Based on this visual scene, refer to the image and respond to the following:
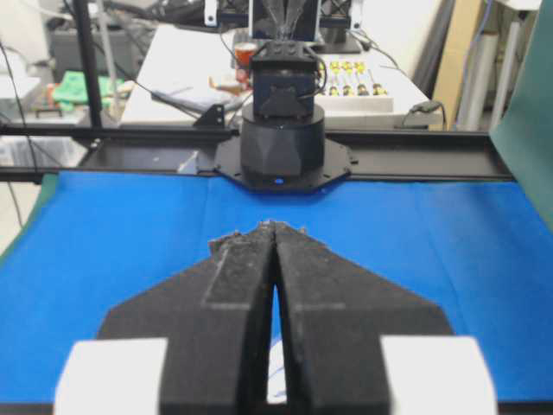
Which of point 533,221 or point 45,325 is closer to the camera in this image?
point 45,325

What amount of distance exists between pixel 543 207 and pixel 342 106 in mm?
515

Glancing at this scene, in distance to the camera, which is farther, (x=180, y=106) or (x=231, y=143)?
(x=180, y=106)

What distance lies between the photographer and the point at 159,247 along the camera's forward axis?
2.066ft

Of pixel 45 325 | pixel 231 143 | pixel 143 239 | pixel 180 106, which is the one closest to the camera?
pixel 45 325

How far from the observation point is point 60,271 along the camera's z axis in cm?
58.8

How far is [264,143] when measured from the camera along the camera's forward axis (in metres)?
0.73

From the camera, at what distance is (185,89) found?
115.0 cm

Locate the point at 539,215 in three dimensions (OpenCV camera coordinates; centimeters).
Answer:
(33.8, 0.0, 71.1)

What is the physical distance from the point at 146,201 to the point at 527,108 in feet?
1.76

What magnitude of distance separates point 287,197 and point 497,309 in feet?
0.97

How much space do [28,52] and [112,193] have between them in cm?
216.0

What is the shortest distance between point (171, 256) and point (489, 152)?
1.798 feet

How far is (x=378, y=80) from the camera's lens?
1.29 metres

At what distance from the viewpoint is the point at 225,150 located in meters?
0.83

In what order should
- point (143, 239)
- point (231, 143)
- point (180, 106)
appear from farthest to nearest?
point (180, 106) → point (231, 143) → point (143, 239)

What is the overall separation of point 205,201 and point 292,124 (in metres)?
0.15

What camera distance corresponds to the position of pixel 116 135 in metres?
0.90

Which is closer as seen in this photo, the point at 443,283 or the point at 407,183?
the point at 443,283

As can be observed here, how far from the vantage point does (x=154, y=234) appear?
25.60 inches

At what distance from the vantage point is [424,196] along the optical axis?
745 millimetres

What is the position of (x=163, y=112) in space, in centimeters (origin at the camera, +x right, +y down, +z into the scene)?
(-20.5, -19.3, 105.1)

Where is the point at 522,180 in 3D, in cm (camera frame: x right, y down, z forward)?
(34.2, -4.9, 77.0)
